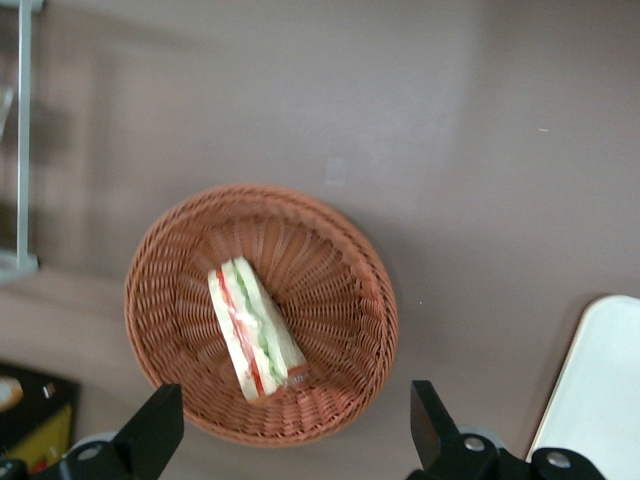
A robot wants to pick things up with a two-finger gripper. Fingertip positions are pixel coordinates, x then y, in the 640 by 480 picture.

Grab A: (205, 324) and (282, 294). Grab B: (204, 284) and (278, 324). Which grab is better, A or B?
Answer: A

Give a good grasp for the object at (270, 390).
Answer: [[220, 365], [301, 331]]

